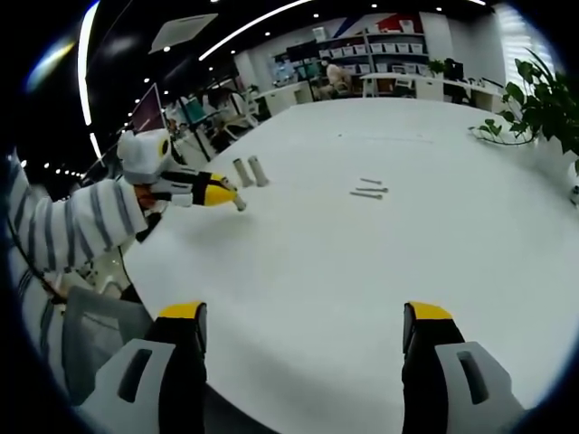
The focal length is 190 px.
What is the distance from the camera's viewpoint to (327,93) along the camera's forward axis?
3.35 meters

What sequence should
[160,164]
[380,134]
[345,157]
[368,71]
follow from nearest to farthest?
[160,164] → [345,157] → [380,134] → [368,71]

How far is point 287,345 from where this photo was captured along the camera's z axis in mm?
163

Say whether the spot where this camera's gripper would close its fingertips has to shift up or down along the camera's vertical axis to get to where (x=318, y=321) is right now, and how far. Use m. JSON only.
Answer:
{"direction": "down", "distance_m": 0.040}

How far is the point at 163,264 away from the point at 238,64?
6.27m

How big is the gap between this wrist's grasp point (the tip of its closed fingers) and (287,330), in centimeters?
7.4

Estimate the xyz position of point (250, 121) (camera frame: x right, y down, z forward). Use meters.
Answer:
(-0.561, -1.147, 1.960)

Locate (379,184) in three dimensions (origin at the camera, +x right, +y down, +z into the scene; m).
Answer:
(0.134, -0.060, 0.297)

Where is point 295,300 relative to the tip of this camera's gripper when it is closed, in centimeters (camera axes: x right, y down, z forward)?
(-0.8, 2.6, 7.4)

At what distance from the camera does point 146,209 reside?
23.6 cm

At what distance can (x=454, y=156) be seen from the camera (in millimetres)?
296

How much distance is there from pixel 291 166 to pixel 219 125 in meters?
2.27

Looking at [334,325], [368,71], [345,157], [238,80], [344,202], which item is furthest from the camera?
[238,80]

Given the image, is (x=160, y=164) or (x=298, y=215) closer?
(x=160, y=164)

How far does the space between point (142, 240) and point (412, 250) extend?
610mm

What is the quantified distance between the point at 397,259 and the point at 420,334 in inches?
5.59

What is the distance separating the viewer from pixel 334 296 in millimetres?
191

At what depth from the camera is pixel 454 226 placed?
19.6cm

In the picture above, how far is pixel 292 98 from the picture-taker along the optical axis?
118.00 inches

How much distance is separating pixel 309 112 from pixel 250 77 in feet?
17.51

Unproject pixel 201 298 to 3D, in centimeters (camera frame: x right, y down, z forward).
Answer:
(-13.7, 11.0, 23.0)

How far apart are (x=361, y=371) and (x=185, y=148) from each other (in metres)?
2.24

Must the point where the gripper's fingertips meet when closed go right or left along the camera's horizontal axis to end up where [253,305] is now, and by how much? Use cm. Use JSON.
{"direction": "left", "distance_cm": 5.7}

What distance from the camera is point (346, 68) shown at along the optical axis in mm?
3551

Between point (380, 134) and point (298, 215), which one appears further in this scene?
point (380, 134)

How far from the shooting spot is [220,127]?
2.10 m

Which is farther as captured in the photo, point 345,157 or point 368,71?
point 368,71
